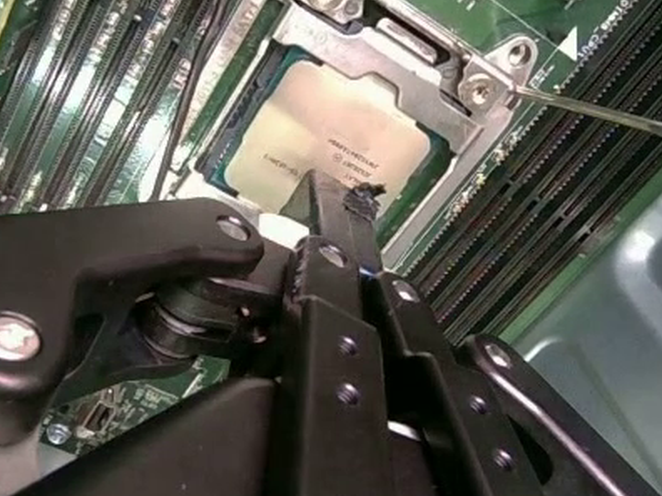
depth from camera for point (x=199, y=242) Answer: About 10 centimeters
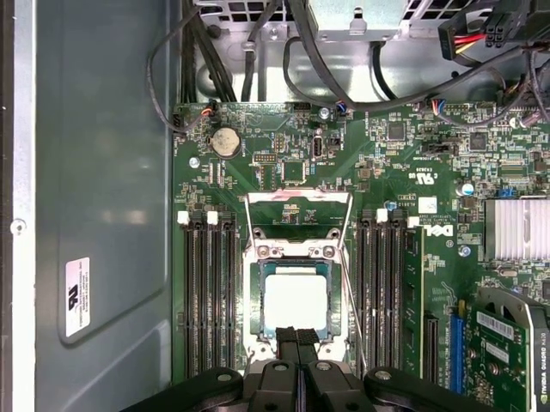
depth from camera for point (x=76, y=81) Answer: About 14 centimeters
